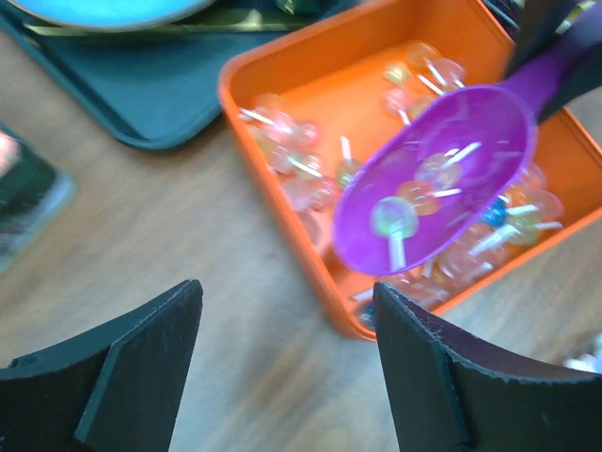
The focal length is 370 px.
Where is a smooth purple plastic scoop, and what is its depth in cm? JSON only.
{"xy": [494, 117], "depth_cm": 19.3}
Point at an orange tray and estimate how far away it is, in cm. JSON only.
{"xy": [324, 68], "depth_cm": 27.3}
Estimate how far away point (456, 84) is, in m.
0.279
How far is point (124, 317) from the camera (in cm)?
10.1
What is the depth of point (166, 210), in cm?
24.8
